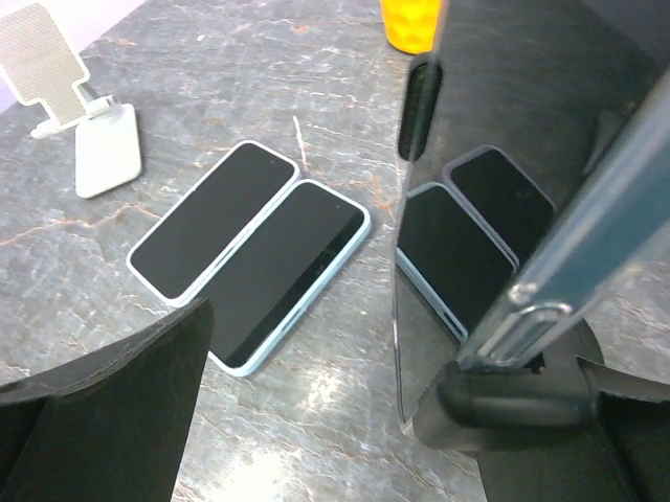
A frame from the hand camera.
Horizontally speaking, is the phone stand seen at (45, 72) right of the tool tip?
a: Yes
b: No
b
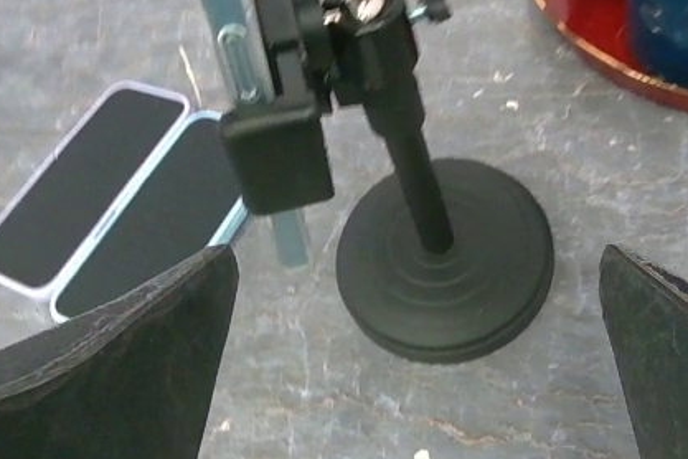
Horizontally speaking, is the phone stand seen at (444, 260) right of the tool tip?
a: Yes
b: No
a
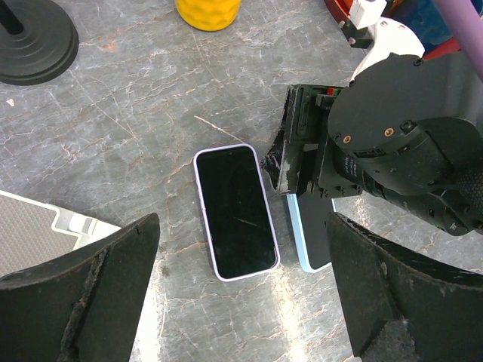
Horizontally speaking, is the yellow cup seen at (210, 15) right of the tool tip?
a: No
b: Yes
a
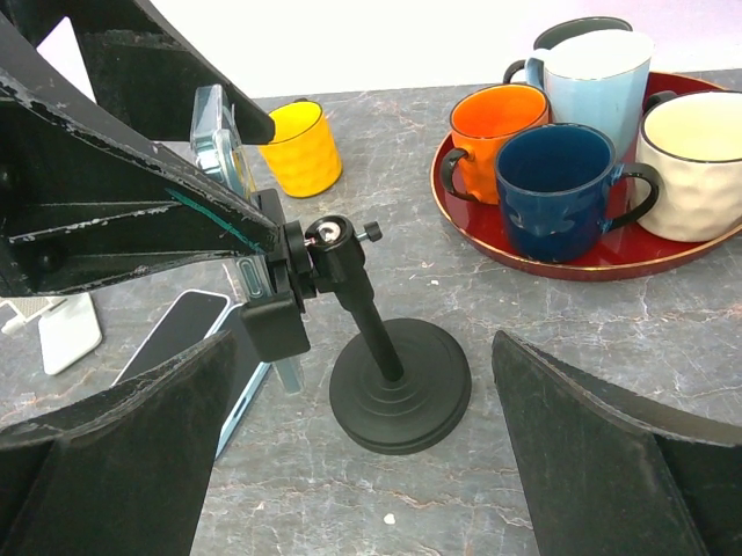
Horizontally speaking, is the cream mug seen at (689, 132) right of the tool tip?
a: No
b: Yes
b
